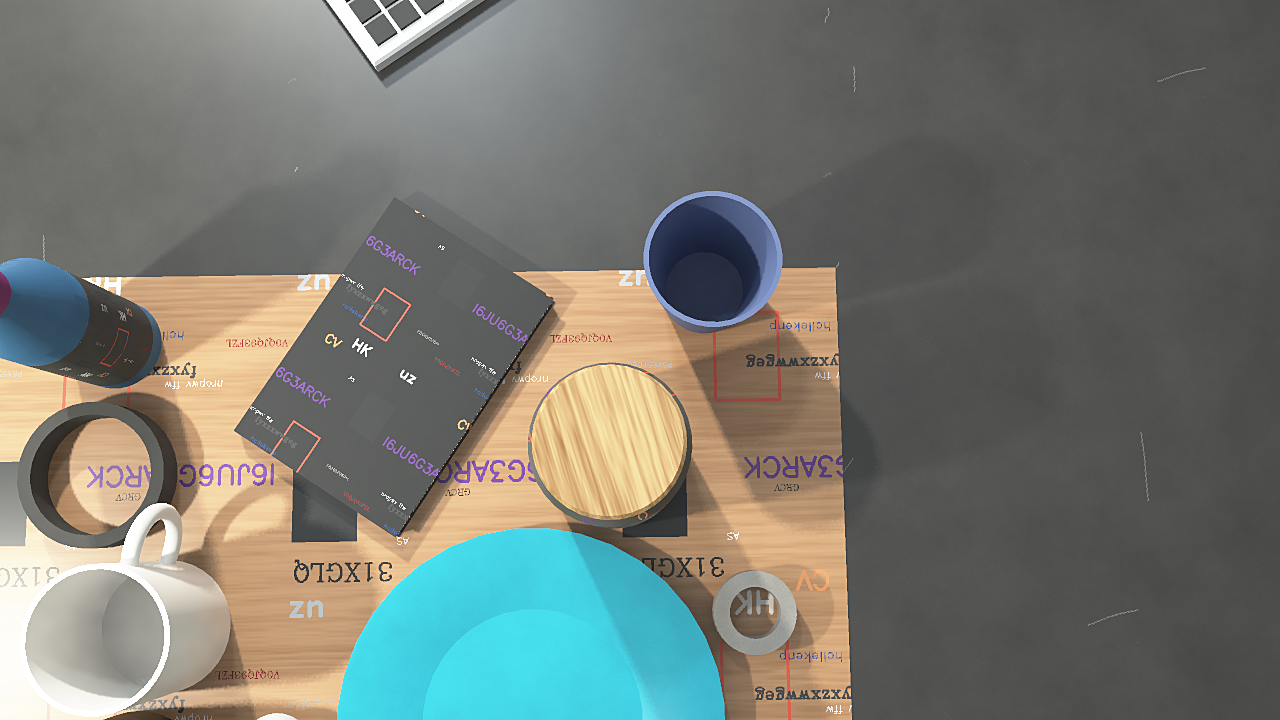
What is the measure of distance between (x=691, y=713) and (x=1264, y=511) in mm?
394

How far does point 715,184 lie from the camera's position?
0.842 metres

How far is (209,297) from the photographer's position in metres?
0.830

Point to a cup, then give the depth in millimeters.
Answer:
[712,260], 830 millimeters

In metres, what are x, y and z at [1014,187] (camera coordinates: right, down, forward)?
(0.252, -0.116, 0.843)

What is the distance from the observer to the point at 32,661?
70.1 centimetres

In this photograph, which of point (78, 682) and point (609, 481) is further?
point (78, 682)

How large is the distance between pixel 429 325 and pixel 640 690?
269 millimetres

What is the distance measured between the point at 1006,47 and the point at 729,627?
434 mm

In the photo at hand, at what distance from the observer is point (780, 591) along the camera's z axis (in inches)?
30.93

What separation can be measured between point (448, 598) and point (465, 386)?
0.442 ft

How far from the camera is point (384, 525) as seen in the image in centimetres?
79.6

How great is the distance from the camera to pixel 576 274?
833 mm

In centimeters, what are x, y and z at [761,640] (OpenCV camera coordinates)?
(7.6, 17.5, 78.1)

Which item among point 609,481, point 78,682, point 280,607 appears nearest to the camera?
point 609,481

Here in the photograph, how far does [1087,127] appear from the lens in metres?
0.849

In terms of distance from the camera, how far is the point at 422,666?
2.594 feet

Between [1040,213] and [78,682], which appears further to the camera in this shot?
[1040,213]
